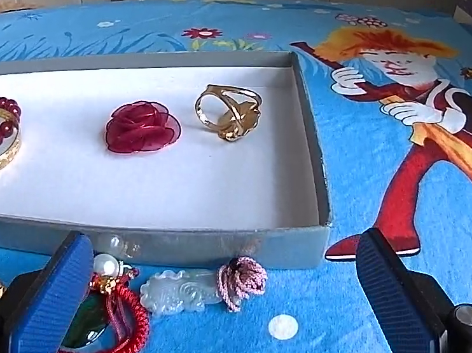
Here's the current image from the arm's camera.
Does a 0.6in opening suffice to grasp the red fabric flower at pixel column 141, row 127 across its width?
No.

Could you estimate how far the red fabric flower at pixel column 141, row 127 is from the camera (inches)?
9.3in.

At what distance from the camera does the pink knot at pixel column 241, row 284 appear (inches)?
6.1in.

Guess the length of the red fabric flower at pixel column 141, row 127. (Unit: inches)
1.9in.

